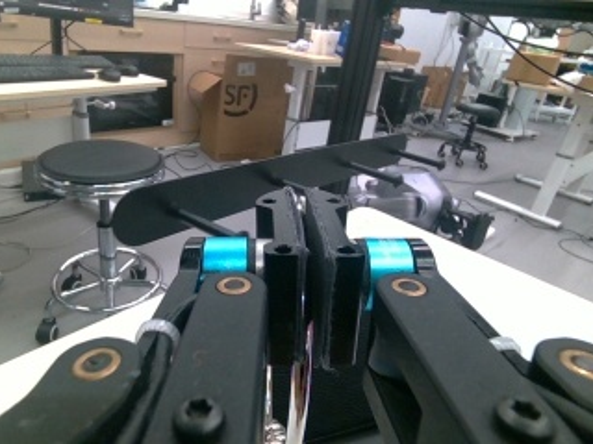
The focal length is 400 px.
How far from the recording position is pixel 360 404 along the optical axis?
0.292m

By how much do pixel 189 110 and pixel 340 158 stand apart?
257.8 centimetres

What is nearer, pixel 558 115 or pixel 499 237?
pixel 499 237

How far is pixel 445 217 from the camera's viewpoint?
6.356 feet

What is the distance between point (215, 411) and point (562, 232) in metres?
2.714

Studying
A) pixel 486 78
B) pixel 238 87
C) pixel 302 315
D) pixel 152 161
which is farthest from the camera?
pixel 486 78

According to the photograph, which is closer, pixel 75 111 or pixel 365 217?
pixel 365 217

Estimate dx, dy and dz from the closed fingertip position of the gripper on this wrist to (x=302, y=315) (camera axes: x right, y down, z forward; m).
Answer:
(0.001, 0.013, -0.024)

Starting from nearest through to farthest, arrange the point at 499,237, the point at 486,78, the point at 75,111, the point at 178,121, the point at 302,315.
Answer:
the point at 302,315 < the point at 75,111 < the point at 499,237 < the point at 178,121 < the point at 486,78

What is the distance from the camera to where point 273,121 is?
8.582 ft

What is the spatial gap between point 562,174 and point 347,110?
1.656 meters

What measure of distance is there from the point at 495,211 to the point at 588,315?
2.145m

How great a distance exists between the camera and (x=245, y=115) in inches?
98.22

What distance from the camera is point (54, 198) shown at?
5.920 feet

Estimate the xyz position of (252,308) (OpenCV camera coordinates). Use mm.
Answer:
(-7, 14, 67)

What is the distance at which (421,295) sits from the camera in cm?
7.3

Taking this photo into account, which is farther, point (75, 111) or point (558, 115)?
point (558, 115)

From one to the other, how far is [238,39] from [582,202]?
8.283ft

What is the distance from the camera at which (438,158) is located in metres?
3.251

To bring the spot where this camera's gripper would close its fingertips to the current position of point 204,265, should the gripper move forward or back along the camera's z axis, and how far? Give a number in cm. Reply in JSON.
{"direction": "back", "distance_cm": 2.7}

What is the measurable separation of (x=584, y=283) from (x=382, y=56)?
1.507m

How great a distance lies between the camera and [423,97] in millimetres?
4254

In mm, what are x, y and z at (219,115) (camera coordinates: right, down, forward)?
(-470, -647, 2409)

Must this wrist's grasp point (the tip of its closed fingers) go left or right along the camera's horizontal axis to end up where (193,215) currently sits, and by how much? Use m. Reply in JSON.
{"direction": "left", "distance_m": 0.041}

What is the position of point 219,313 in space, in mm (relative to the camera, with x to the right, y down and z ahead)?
(-13, 15, 65)

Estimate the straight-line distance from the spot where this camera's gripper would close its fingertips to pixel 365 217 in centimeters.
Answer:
55.5

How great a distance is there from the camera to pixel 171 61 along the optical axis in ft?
7.921
